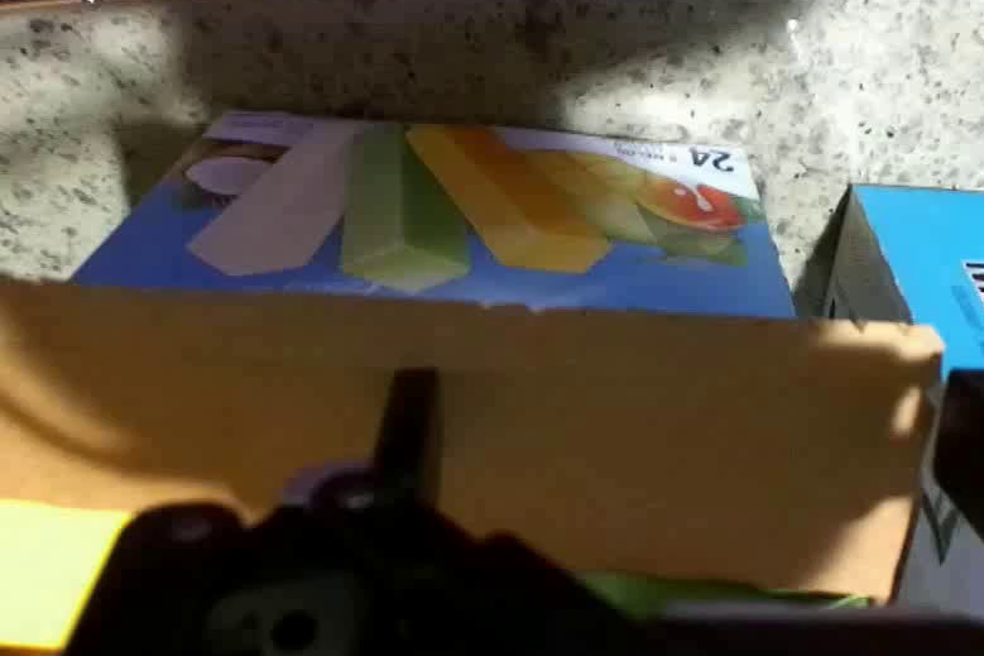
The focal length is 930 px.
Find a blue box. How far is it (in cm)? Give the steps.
Pixel: (244, 224)
Opposite edges: (146, 196), (768, 229)
Apparent size = √((768 - 146)² + (229 - 196)²) = 623 px
Physical size ≈ 20.6 cm
Distance = focal length · physical size / apparent size = 930 · 20.6 / 623 = 30.8 cm
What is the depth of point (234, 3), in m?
0.350
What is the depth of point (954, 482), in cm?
15.6
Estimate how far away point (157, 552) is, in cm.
10.1
